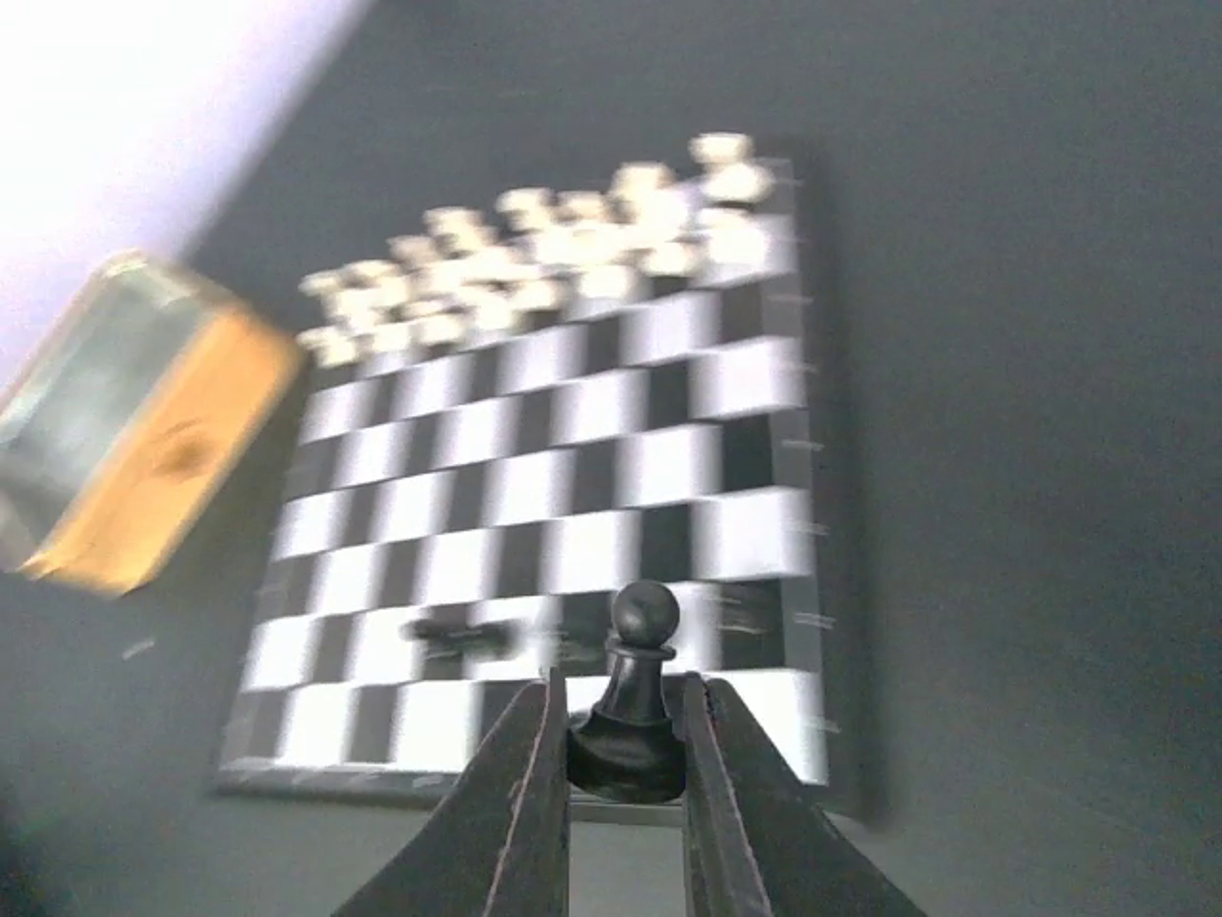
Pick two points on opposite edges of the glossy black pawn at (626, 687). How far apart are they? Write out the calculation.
True size ≈ 2.6 cm
Endpoints: (626, 587), (626, 801)
Size in the image = 801 - 587 = 214 px
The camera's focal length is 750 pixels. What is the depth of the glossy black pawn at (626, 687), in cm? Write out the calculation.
Distance = focal length × true size / size in the image = 750 × 2.6 / 214 = 9.1 cm
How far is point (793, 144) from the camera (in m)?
0.34
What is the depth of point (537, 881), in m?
0.07
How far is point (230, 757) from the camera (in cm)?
32.9
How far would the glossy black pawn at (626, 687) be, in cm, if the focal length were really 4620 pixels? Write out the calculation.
Distance = focal length × true size / size in the image = 4620 × 2.6 / 214 = 56.1 cm
